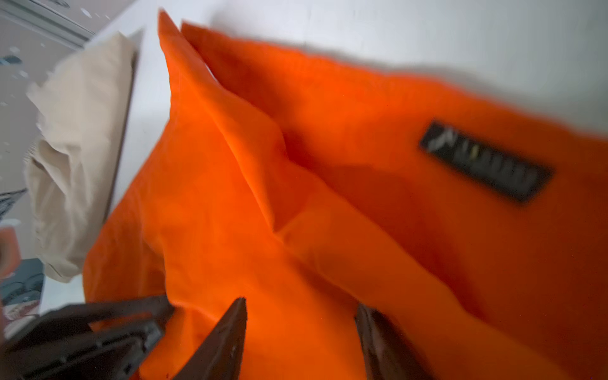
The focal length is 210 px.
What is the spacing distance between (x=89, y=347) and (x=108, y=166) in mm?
212

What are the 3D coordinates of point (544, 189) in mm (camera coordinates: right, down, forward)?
(79, 1, 69)

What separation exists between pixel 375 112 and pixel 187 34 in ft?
0.529

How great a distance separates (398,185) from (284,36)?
11.4cm

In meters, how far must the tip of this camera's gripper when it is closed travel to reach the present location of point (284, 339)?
0.029

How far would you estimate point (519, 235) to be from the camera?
7.1 cm

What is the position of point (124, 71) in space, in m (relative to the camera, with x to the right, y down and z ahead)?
(-0.219, -0.133, 0.262)

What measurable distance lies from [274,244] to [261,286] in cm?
2.2

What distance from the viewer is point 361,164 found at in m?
0.098

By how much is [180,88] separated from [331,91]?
126 millimetres

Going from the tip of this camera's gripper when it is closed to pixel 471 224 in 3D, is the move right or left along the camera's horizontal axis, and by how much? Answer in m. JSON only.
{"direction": "right", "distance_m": 0.061}

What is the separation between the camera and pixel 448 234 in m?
0.079

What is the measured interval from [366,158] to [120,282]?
9.63 inches

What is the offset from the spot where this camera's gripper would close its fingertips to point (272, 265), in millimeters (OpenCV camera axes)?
(-15, -10, 22)

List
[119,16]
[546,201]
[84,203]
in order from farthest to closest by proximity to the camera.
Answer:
1. [119,16]
2. [84,203]
3. [546,201]

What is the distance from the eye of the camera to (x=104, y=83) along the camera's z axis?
0.842ft

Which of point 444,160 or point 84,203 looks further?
point 84,203

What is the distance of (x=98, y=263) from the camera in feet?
0.683

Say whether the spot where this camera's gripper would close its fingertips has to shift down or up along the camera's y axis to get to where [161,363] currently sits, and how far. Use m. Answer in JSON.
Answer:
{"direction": "down", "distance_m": 0.073}

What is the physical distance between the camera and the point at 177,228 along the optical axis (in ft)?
0.508

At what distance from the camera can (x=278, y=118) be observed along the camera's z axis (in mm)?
124

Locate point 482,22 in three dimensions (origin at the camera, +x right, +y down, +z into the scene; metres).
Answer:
(0.071, -0.061, 0.084)

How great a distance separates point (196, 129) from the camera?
6.32 inches

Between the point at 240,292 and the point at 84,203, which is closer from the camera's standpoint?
the point at 240,292

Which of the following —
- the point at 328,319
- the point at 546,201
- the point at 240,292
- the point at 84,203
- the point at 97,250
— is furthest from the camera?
the point at 84,203

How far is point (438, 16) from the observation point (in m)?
0.092

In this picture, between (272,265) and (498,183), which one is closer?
(498,183)
